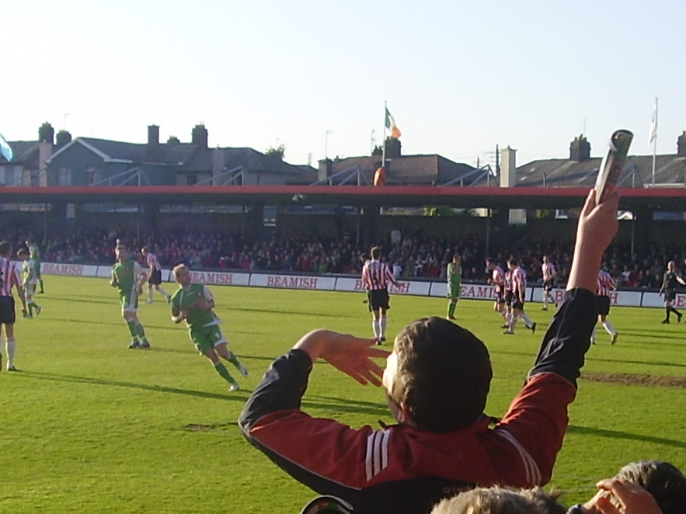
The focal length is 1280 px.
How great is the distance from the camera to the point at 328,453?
3.60 meters

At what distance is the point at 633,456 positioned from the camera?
12.6 metres

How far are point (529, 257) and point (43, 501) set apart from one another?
4392 cm

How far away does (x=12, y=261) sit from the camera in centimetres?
2087

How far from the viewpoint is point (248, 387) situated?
18.5 m

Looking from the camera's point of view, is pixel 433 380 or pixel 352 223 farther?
pixel 352 223

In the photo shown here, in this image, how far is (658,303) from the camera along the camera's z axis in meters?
42.2

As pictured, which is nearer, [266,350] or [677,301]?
[266,350]

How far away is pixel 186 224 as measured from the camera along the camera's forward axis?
64.5m

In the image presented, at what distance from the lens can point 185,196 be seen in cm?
5806

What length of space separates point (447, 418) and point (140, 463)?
9368mm

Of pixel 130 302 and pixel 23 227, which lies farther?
pixel 23 227

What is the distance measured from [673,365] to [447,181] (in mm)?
50411

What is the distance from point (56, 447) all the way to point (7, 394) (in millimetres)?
4293

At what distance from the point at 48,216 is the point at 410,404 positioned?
6566 centimetres

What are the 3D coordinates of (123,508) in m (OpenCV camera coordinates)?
(-1.78, 2.05, 10.42)

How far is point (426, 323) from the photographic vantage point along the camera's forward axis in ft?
11.8

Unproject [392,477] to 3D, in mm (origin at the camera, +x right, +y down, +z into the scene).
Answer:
(136, 605, 3468)

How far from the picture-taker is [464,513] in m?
2.45

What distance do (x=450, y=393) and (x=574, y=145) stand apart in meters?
68.4

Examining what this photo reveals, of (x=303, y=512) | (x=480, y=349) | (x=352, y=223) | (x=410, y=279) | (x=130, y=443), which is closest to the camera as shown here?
(x=303, y=512)

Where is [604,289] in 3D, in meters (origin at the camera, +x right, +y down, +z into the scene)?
(5.72, 0.70, 27.77)

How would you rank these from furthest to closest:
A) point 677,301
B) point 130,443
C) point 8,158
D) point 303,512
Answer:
point 8,158, point 677,301, point 130,443, point 303,512
